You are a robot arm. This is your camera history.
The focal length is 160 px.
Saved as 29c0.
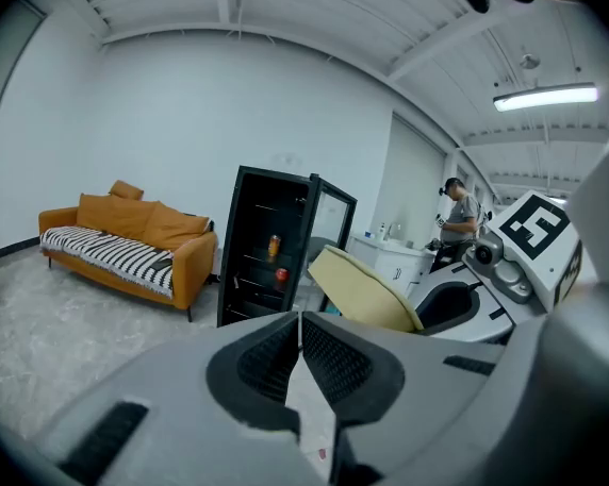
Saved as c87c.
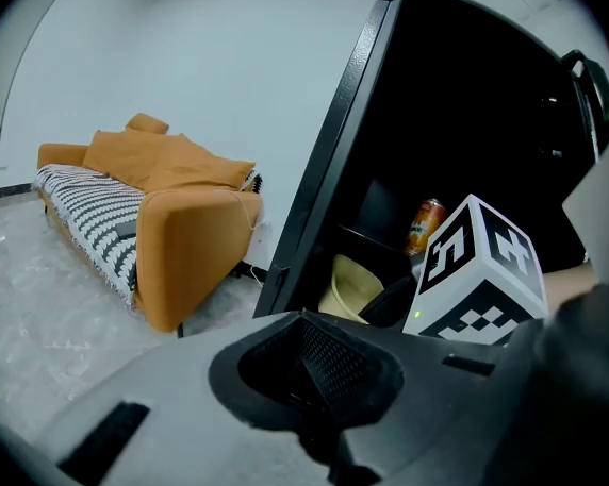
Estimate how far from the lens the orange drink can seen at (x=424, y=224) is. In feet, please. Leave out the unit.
1
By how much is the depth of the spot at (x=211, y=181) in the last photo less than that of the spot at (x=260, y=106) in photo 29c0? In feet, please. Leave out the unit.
2
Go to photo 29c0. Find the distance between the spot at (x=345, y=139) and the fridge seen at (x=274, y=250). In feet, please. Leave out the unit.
4
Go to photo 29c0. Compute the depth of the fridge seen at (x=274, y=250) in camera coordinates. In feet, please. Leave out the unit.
3
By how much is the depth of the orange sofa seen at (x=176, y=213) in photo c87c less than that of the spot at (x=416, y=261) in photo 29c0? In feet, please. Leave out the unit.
4
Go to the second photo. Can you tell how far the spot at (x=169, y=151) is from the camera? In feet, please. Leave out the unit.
2
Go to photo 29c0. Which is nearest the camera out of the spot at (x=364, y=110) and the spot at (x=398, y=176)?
spot at (x=364, y=110)
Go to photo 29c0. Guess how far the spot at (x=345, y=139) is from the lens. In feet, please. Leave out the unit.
5
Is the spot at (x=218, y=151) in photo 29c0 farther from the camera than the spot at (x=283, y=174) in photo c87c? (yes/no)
Yes
